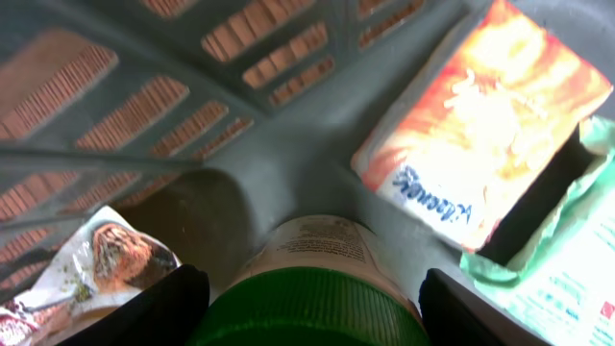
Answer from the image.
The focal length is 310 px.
Prompt: Which is closer to the camera if you compare the crumpled snack wrapper near [106, 259] and the orange packet near [480, 114]?
Response: The orange packet.

Prompt: Give the depth of the green lid near [307, 312] relative to the camera. In inches, please.
Response: Approx. 2.5 inches.

Prompt: From where the camera is, is the surface at [467, 268] the more distant one compared to the jar near [309, 252]?
Response: Yes.

Prompt: Does the surface at [535, 218] sit beyond the 8 inches mark from the camera?
Response: No.

Prompt: How far does the surface at [415, 85] lie from the point of view of this shot in inches?
Response: Approx. 4.5 inches.

Prompt: What's the distance to the surface at [182, 132] from the camera position in inches?
Response: Approx. 3.6 inches.

